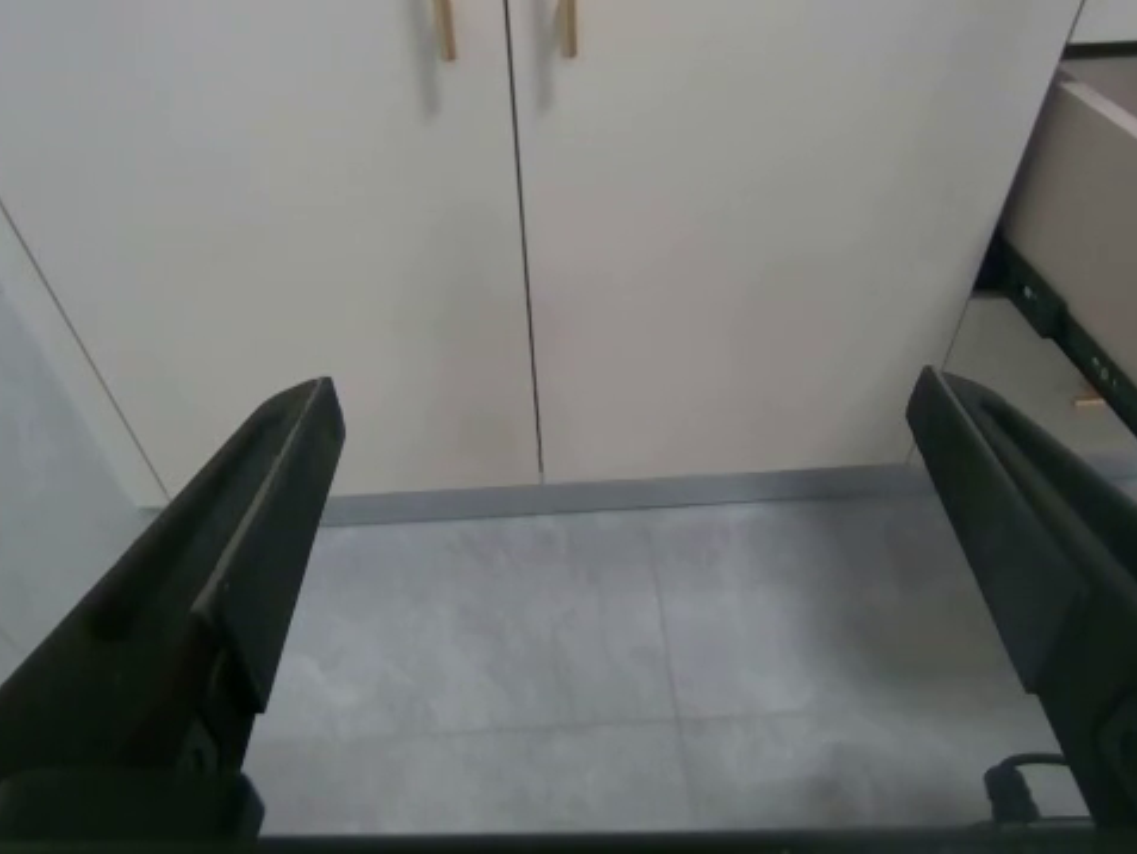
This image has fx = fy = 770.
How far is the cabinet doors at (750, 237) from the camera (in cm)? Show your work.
True size ~ 41.5 cm
Edge pixels: (525, 237), (985, 237)
Size in pixels = 985 - 525 = 460 px
Depth = focal length * true size / size in pixels = 770 * 41.5 / 460 = 69.5 cm
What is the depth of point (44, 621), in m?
0.685
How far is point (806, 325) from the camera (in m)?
0.755
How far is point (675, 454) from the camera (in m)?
0.875
